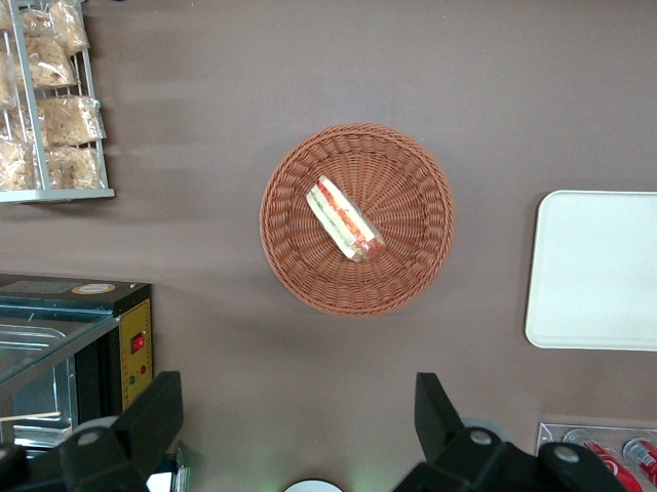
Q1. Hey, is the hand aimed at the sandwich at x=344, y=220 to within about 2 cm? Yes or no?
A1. No

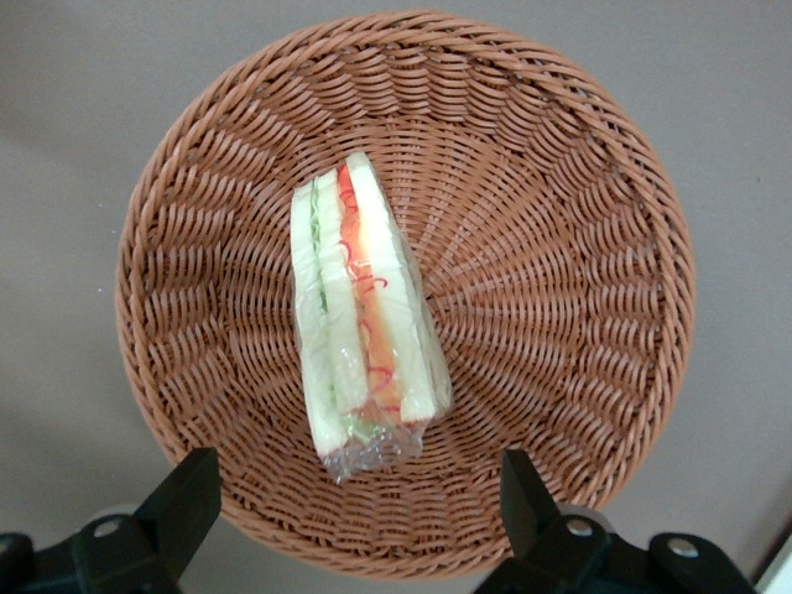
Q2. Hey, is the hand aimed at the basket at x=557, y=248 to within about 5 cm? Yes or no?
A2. No

